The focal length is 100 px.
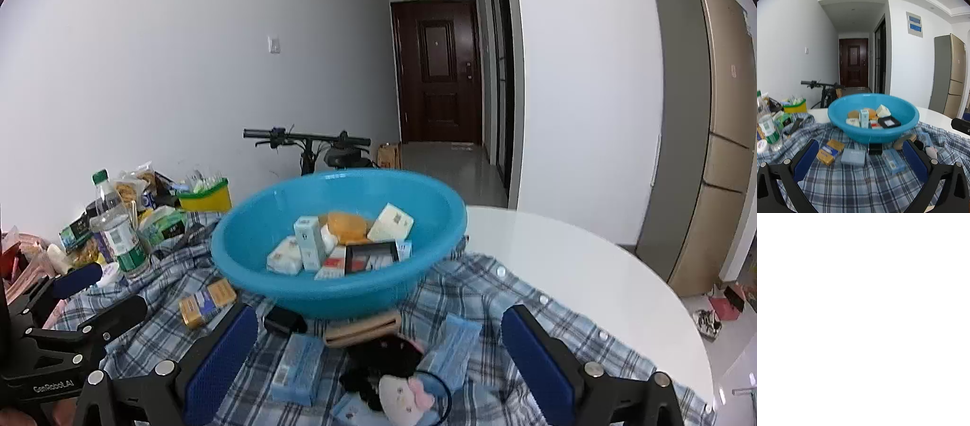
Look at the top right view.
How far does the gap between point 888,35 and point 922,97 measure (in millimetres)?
1322

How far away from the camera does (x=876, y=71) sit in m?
3.071

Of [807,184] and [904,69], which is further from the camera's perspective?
[904,69]

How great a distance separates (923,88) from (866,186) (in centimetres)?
197.9

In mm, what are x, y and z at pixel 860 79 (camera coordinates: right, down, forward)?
(-113, -1178, 4242)

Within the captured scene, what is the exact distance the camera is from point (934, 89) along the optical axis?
1.608 m

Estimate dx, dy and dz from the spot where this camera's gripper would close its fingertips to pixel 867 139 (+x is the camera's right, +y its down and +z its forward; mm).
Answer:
(15, 58, 156)

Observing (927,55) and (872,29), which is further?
(872,29)

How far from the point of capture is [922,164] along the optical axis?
0.202ft

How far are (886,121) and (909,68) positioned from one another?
151.1 cm

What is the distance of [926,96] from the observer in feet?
5.788

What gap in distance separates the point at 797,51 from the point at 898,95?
170.7 cm

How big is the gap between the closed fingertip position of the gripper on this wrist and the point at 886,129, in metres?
0.126

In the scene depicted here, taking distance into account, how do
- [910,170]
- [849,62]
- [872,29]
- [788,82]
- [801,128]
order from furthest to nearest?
[849,62] → [872,29] → [788,82] → [801,128] → [910,170]

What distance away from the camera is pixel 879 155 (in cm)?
27.5

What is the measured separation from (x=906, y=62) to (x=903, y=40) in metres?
0.390

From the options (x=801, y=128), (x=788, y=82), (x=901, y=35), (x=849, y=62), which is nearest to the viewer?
(x=801, y=128)

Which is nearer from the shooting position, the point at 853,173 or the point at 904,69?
the point at 853,173

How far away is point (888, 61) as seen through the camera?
165.8 cm

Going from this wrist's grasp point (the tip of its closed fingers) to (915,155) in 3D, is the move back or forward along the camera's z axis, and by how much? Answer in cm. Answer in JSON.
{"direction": "back", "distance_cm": 5.2}

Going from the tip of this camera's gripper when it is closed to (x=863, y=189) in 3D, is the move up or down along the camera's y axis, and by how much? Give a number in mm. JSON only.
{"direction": "down", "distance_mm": 151}

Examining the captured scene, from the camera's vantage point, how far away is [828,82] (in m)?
2.385

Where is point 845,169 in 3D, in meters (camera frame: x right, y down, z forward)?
(-0.046, 0.169, 0.227)

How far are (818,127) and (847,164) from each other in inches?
7.08

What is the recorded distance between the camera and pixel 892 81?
5.318ft

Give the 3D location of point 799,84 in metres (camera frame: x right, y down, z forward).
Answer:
(-0.765, -0.275, 1.013)

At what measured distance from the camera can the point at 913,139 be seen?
25.3 centimetres
